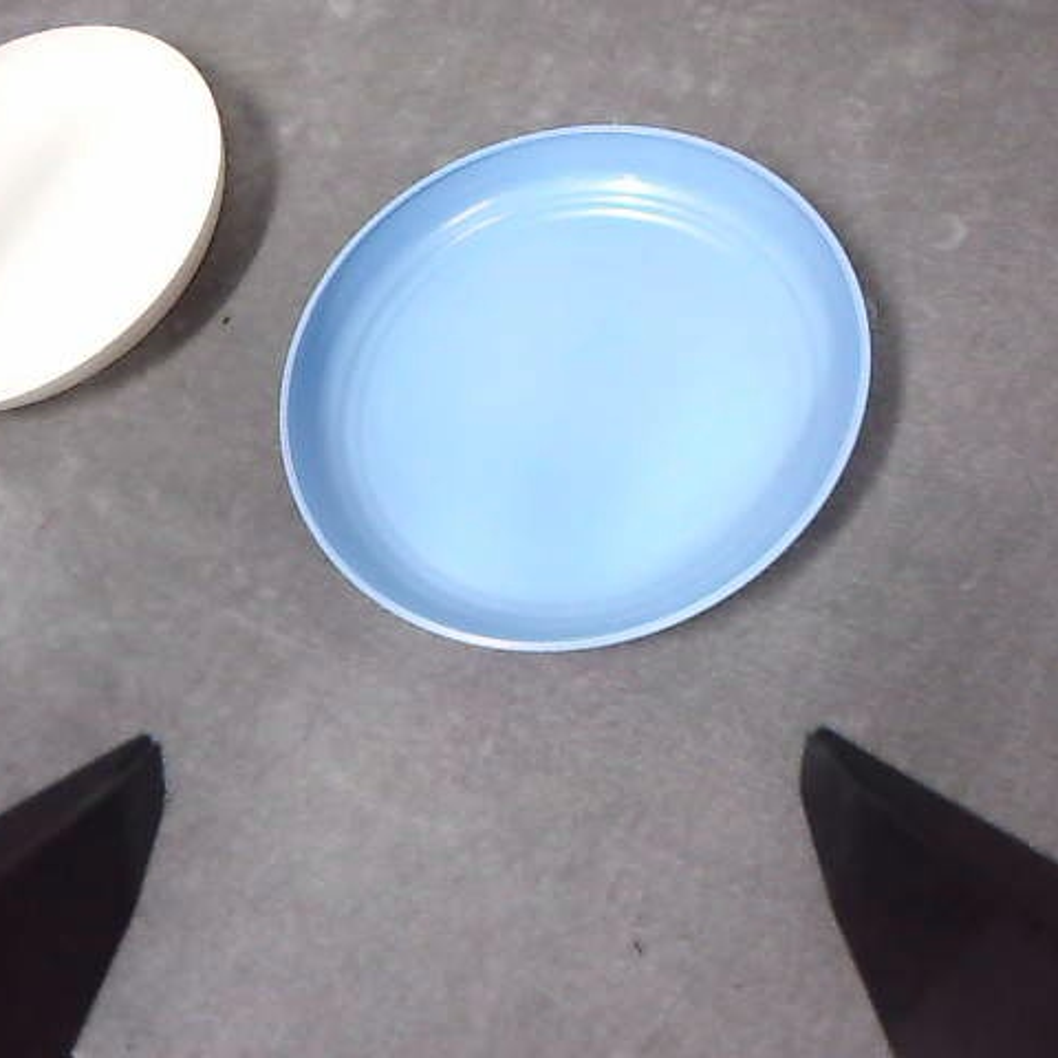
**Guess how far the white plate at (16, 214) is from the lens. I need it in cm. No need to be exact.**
45 cm

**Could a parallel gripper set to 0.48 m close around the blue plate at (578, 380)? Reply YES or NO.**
YES

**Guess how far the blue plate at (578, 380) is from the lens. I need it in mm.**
355 mm

